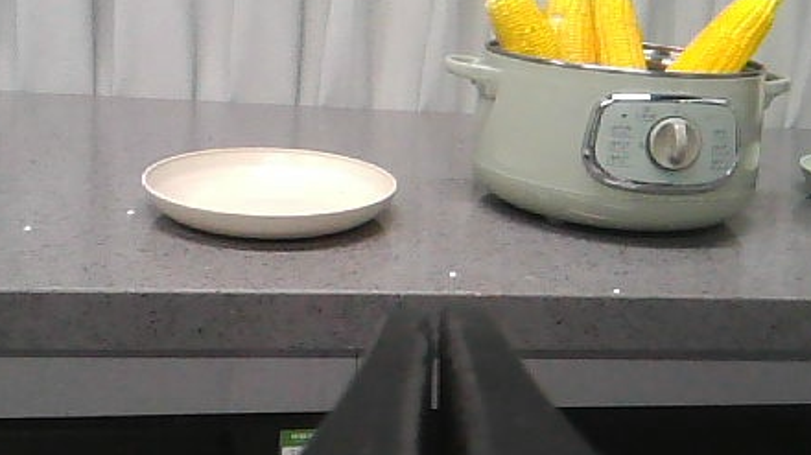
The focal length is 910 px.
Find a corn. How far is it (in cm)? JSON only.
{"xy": [728, 43], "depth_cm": 76.0}
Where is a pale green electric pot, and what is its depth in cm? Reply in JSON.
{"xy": [646, 150], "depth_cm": 66.7}
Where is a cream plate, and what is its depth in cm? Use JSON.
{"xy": [249, 194], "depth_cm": 72.0}
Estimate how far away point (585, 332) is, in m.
0.594
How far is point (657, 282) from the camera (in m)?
0.624
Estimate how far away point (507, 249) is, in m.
0.665
